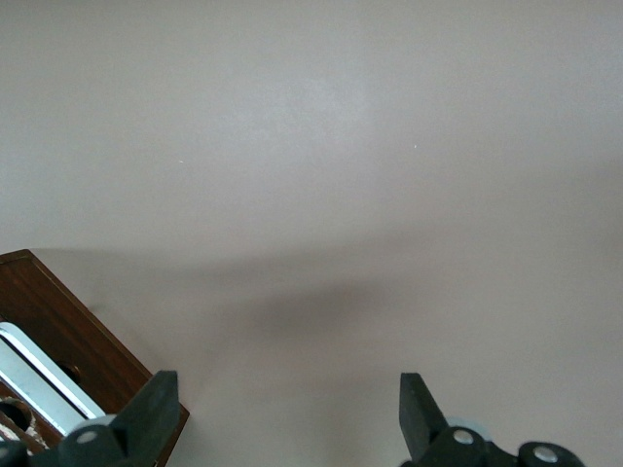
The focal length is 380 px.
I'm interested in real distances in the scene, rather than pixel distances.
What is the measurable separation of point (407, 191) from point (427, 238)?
0.080 meters

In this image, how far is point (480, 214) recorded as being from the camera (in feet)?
1.843

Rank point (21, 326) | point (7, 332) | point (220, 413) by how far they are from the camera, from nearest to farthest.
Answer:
point (7, 332)
point (21, 326)
point (220, 413)

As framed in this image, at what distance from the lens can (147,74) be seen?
0.510m

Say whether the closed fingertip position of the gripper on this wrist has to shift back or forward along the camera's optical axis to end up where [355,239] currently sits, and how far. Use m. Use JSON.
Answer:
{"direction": "forward", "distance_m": 0.403}

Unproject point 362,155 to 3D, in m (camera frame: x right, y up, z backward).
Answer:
(0.069, 0.119, -0.539)

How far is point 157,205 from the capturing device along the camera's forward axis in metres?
0.549

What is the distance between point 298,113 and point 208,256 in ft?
0.809

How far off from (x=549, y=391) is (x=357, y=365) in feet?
1.074

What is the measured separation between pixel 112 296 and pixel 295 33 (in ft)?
1.536

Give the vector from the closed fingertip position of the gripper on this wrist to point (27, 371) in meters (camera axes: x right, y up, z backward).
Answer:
(-0.307, -0.096, -0.255)

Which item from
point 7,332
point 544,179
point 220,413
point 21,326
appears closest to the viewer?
point 7,332

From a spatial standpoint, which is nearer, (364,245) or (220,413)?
(364,245)

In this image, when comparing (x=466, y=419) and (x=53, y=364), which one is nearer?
(x=53, y=364)

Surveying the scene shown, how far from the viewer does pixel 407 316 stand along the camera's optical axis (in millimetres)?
595

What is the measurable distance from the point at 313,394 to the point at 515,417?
0.346 metres

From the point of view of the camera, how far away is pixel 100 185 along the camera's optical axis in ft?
1.773

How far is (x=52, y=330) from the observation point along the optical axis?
1.662ft

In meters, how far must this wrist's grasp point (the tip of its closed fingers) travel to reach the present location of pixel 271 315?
0.436

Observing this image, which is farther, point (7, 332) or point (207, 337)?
point (207, 337)

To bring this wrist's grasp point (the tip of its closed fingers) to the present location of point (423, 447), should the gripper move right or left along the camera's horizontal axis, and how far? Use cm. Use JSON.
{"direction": "right", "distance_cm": 4.6}

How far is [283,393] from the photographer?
62.0 cm

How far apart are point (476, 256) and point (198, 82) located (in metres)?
0.477

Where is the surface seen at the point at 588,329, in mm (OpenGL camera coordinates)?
(442, -146, -605)

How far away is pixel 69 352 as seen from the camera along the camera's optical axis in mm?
506

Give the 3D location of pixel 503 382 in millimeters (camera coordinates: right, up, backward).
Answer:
(314, -240, -623)

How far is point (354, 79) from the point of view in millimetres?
517
